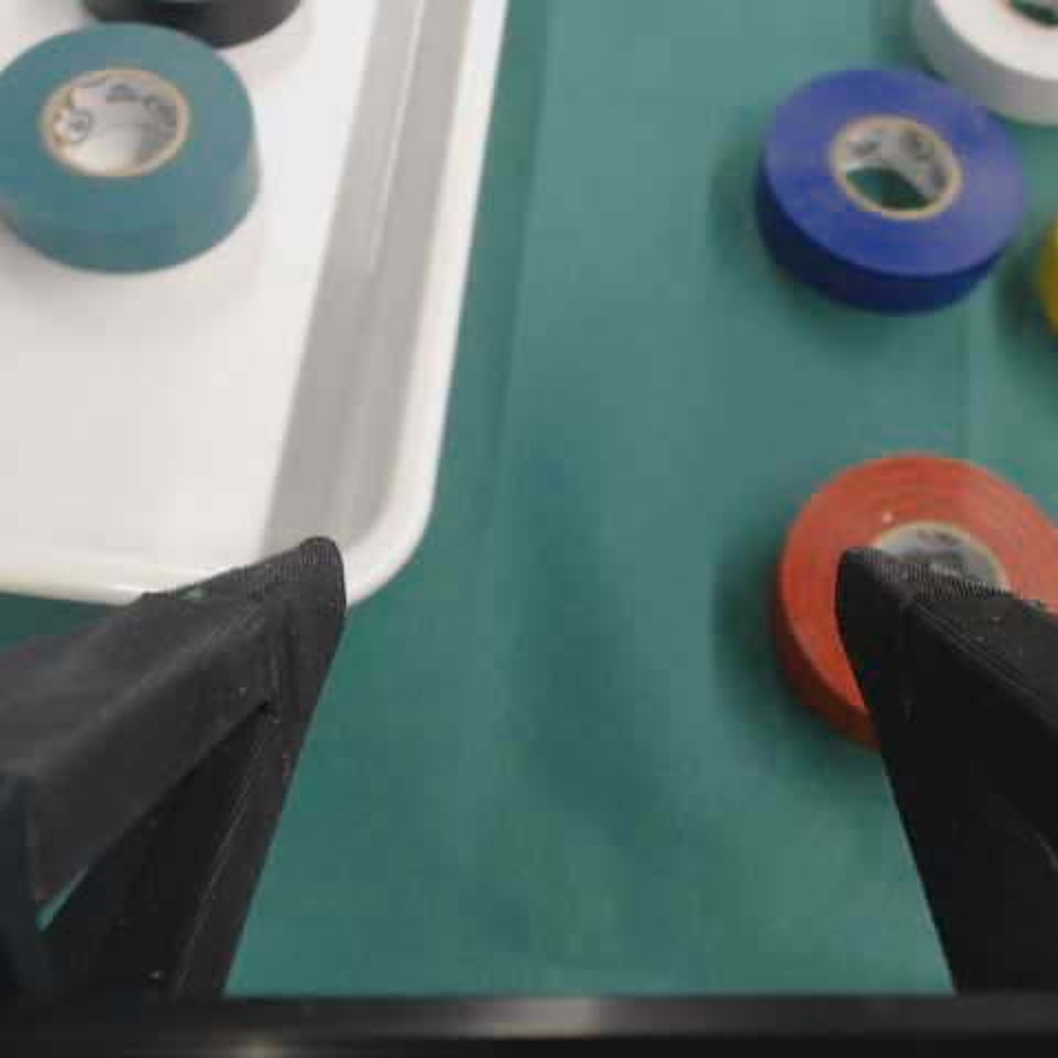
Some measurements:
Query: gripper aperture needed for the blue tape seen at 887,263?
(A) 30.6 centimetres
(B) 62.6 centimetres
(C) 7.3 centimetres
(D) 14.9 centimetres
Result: C
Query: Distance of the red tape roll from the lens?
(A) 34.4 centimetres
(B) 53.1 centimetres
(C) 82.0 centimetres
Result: A
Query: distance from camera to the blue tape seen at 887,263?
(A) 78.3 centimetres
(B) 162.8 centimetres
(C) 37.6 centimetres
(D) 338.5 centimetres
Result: C
